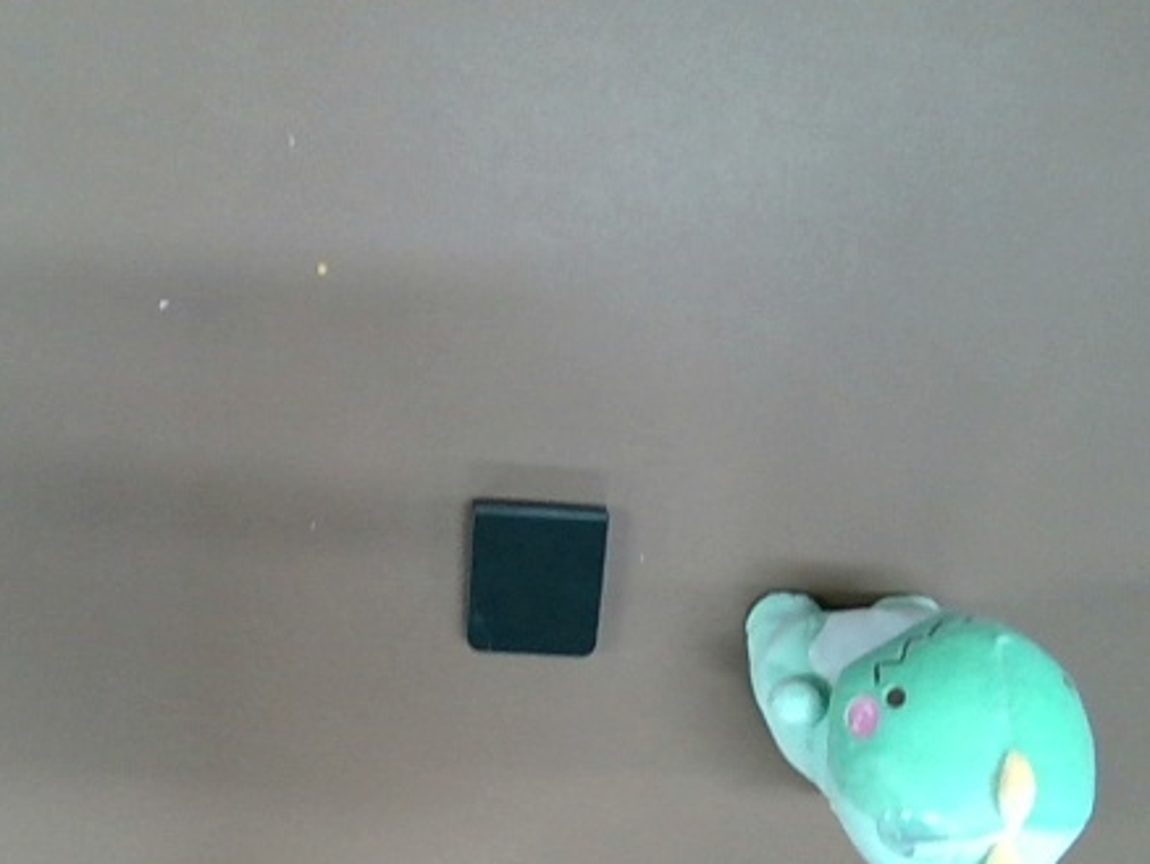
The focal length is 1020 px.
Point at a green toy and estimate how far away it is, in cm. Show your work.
Pixel: (943, 736)
Edge pixels: (830, 797), (1028, 638)
Size in the image = √((1028 − 830)² + (797 − 638)²) = 254 px
True size ≈ 10.3 cm
Distance = focal length × true size ÷ size in the image = 1020 × 10.3 ÷ 254 = 41.4 cm
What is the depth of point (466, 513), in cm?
54.7
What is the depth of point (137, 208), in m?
0.50
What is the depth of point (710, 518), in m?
0.54
